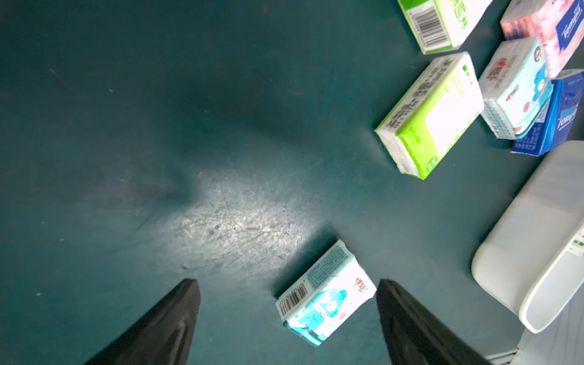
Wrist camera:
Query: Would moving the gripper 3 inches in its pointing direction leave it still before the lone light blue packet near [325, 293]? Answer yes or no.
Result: no
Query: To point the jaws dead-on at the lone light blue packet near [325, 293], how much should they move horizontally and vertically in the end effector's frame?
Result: right 1.1 inches and down 2.2 inches
